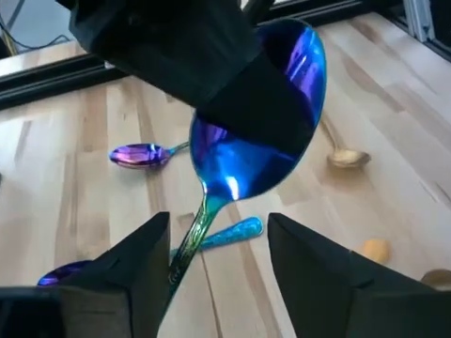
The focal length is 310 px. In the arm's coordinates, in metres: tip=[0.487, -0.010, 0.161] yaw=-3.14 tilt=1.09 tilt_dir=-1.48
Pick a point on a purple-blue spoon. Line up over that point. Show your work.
Purple-blue spoon: pixel (242, 171)
Going straight down, the gripper lands at: (220, 224)
Gap right in the image ~ 0.010 m
Gap up in the image ~ 0.011 m
Image right, in the arm's axes = (cos(yaw), sin(yaw)) = (cos(-3.14), sin(-3.14)) = (-1.000, -0.002)
Image up, in the arm's axes = (-sin(yaw), cos(yaw)) = (0.002, -1.000)
Move = gap right * image right + gap up * image up = 0.010 * (-1.000, -0.002) + 0.011 * (0.002, -1.000) = (-0.010, -0.011) m
Goal = tip + move = (0.487, -0.010) + (-0.010, -0.011) = (0.477, -0.021) m
Distance to move = sqrt((-0.010)**2 + (-0.011)**2) = 0.015 m
Lined up already (within 0.02 m)? 0.015 < 0.02, so yes
